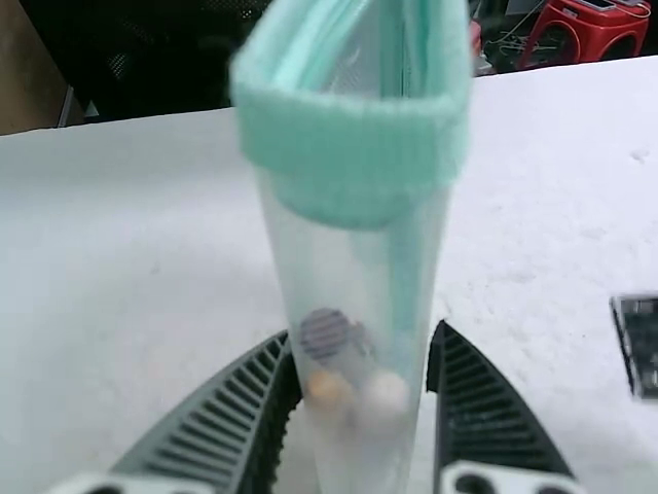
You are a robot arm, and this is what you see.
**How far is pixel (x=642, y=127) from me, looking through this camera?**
18.2 inches

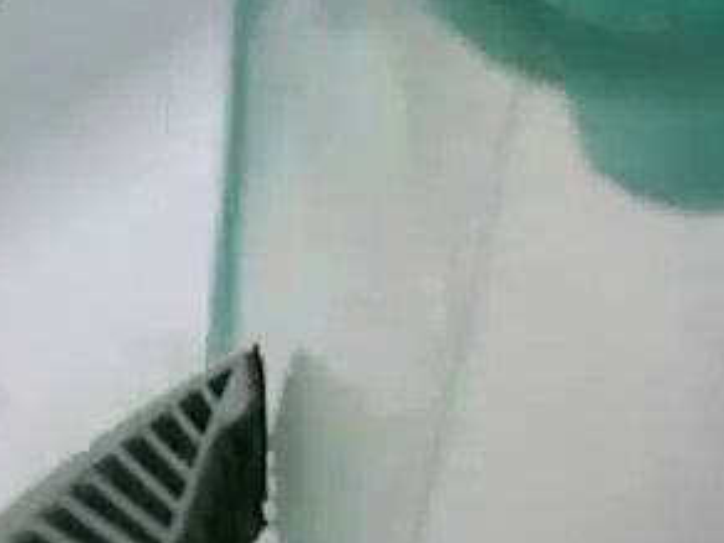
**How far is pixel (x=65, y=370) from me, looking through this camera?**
13.8 inches

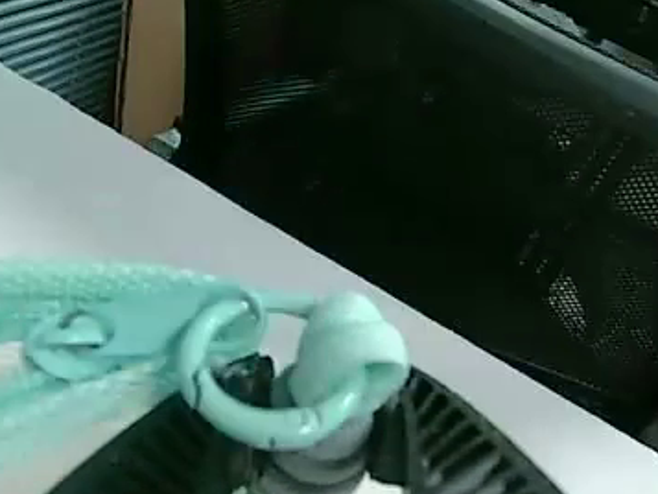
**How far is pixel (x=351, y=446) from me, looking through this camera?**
4.9 inches

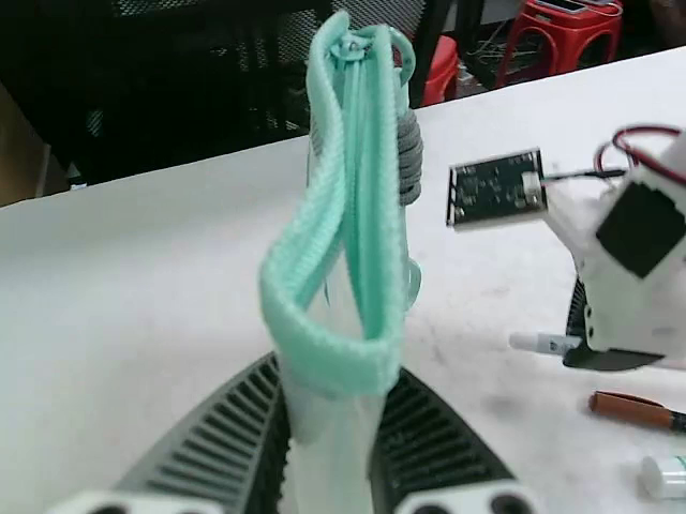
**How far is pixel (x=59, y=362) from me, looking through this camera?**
13.8 inches

